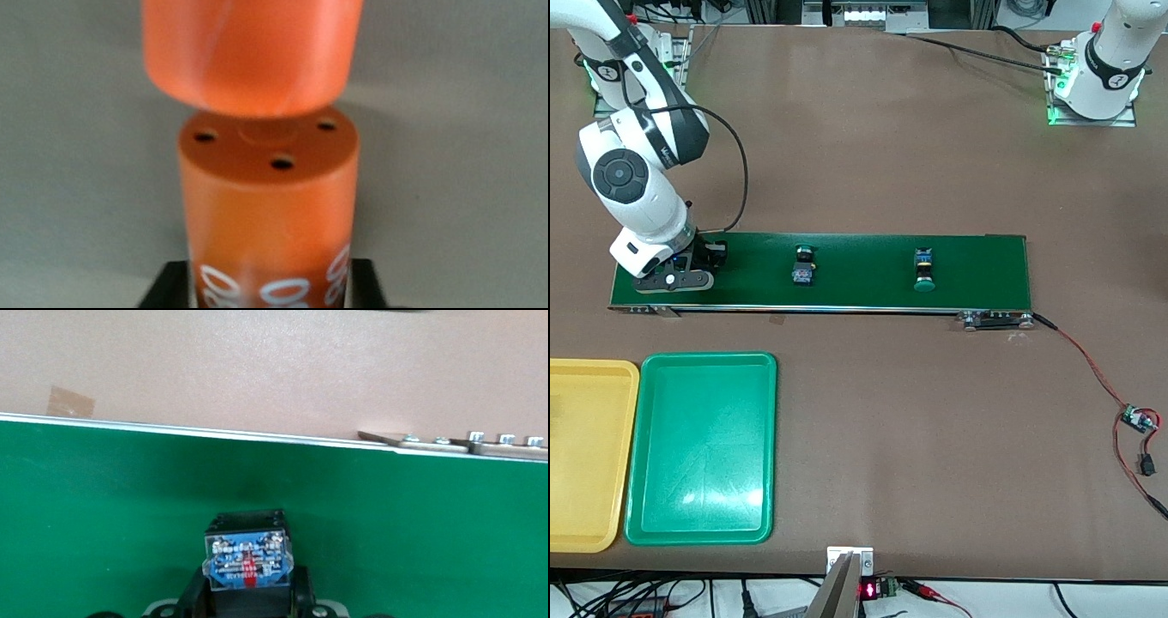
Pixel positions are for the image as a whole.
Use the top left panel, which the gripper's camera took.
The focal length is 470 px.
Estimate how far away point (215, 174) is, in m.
0.10
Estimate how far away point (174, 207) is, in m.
0.15
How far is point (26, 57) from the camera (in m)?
0.13
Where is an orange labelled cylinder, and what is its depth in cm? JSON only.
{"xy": [268, 211], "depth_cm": 10.4}
